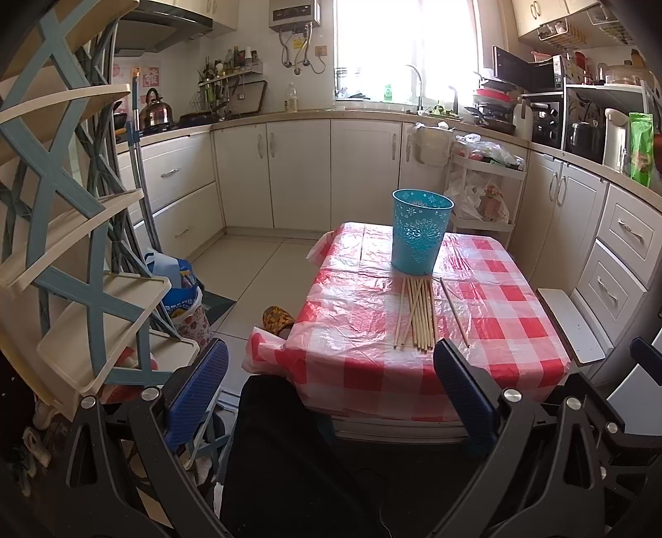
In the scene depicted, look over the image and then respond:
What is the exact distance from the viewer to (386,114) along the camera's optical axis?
109.3 centimetres

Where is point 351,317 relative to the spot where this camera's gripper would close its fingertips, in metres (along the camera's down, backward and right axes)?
(0.045, -0.284, 0.037)

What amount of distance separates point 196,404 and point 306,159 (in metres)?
1.396

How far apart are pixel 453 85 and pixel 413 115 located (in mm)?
779

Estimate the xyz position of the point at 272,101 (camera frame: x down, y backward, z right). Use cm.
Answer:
(-124.9, -157.6, -42.0)

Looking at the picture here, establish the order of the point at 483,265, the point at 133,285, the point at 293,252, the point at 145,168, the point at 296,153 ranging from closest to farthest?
the point at 133,285, the point at 483,265, the point at 145,168, the point at 296,153, the point at 293,252

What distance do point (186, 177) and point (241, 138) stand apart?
39.1cm

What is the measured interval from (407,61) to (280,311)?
1870 mm

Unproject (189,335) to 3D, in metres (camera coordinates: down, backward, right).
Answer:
(0.210, -0.701, -0.441)

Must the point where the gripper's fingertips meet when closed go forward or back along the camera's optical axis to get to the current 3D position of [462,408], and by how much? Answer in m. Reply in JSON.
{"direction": "back", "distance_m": 0.053}

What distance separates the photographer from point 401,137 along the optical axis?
114.0 centimetres

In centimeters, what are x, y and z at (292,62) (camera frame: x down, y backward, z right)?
(-150.1, -139.3, -26.5)

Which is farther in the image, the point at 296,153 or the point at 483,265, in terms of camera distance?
the point at 296,153

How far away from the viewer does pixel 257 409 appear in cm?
34.4

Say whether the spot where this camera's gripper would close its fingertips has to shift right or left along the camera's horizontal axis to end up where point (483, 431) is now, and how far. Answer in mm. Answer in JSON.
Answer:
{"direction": "right", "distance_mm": 50}

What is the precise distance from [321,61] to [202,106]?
3.159 feet

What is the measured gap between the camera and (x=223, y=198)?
153.1cm

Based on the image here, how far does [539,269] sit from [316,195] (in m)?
1.275

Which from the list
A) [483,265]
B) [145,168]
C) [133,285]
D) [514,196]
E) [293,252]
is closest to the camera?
[133,285]

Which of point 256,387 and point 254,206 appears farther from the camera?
point 254,206

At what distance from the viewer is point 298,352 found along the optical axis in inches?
13.85

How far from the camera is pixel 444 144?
0.982m

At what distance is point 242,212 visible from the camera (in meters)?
1.565

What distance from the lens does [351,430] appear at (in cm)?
61.8

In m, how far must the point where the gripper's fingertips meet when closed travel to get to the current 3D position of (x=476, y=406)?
0.082

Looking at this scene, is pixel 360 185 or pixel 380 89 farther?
pixel 380 89

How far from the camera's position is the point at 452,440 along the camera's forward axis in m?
0.553
